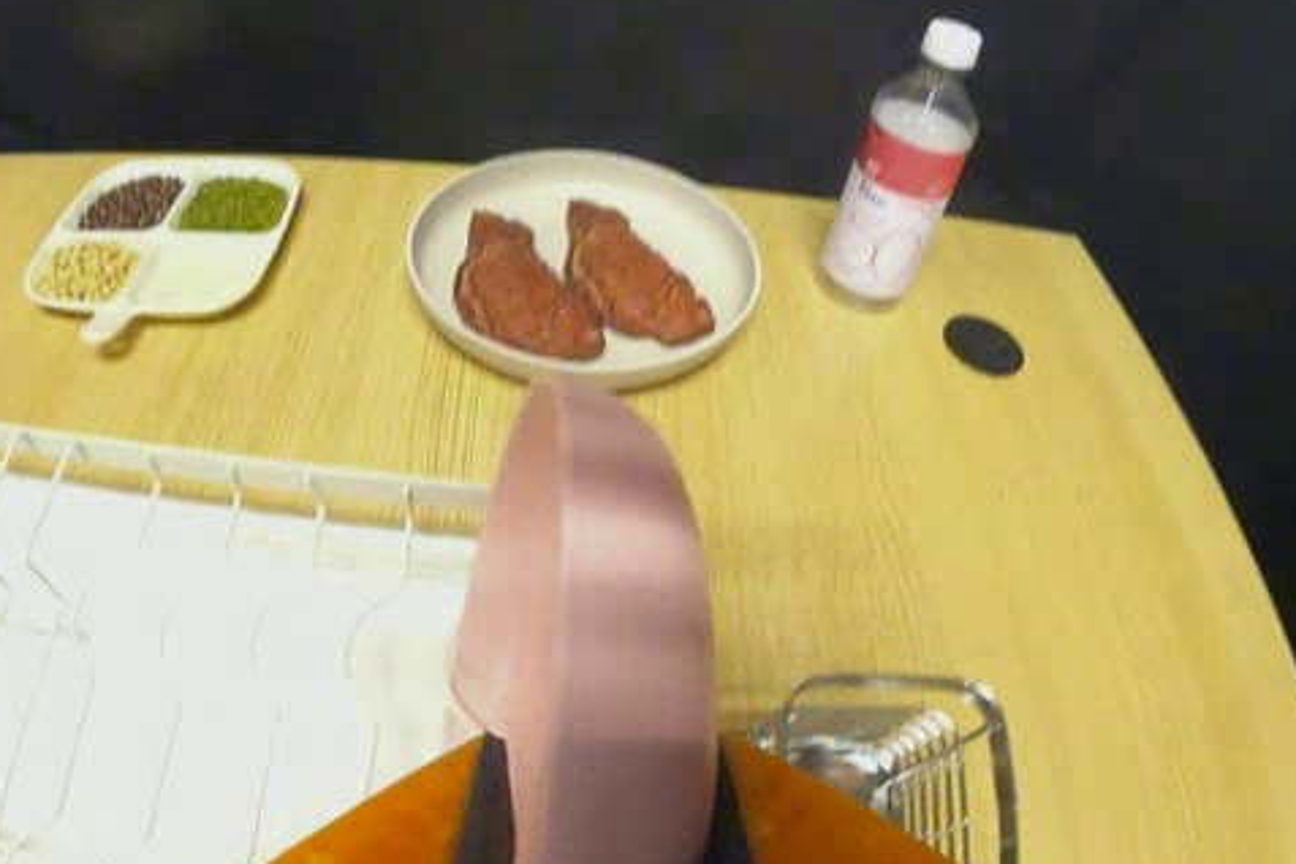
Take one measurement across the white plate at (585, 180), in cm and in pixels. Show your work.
Real span ≈ 18.7 cm
Opposite edges: (409, 257), (759, 281)
Span in the image = √((759 - 409)² + (281 - 257)²) = 351 px
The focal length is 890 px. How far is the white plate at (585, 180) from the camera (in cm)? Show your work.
Depth = focal length · real span / span in the image = 890 · 18.7 / 351 = 47.4 cm
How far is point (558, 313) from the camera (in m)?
0.441
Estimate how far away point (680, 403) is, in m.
0.425
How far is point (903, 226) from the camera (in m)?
0.439
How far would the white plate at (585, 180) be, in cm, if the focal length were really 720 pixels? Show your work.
Depth = focal length · real span / span in the image = 720 · 18.7 / 351 = 38.4 cm
